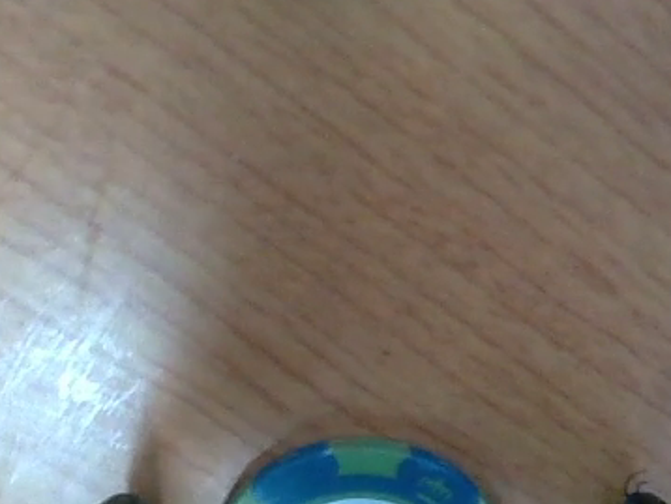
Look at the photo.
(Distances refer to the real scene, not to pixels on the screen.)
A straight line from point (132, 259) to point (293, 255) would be 1.9 cm long.
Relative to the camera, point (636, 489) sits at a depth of 9.2 cm.
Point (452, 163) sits 8.3 cm from the camera.
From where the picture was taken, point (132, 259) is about 8.8 cm away.
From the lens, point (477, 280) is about 8.6 cm away.
